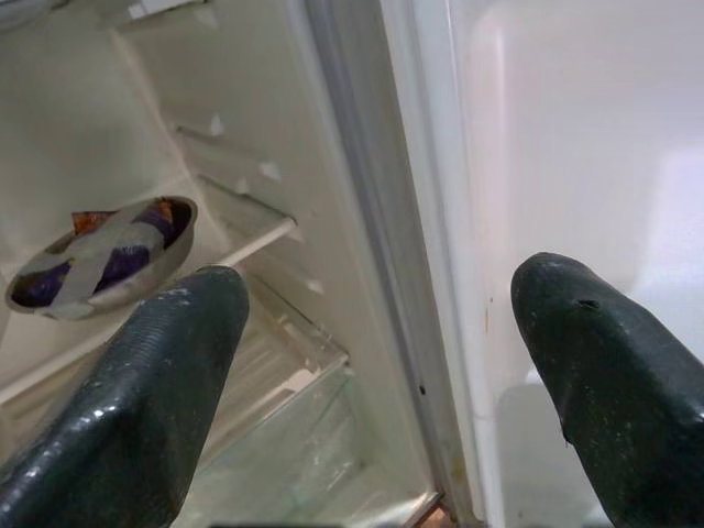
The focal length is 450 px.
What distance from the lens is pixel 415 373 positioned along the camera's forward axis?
404 mm

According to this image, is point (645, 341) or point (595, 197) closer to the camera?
point (645, 341)

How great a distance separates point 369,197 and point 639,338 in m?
0.238

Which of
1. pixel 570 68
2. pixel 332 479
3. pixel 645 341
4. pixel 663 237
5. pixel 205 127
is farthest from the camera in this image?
pixel 332 479

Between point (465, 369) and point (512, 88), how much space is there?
0.475 ft

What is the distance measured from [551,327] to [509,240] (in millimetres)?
196

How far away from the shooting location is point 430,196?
18.2cm

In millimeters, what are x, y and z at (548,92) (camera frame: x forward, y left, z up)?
(218, -94, 83)

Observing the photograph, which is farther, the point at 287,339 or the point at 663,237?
the point at 287,339

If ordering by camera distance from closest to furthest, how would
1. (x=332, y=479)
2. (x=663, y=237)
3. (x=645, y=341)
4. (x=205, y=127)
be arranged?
(x=645, y=341) < (x=663, y=237) < (x=205, y=127) < (x=332, y=479)

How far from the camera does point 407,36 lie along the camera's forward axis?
146 mm

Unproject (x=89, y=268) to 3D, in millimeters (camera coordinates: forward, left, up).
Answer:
(363, 214, -4)

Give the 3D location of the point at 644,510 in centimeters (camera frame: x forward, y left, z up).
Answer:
(6.5, -4.2, -3.6)

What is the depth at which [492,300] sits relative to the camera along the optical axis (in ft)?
0.885

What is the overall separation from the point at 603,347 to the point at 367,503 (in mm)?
613

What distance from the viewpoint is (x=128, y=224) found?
1.313ft

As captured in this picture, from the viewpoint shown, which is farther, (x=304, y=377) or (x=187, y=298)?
(x=304, y=377)

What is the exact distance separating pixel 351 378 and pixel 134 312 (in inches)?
18.90

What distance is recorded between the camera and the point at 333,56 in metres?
0.245

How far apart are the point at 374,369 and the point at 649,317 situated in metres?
0.413

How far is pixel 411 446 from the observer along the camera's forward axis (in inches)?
20.45

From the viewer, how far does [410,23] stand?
5.63 inches

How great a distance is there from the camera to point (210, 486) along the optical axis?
1.559 feet
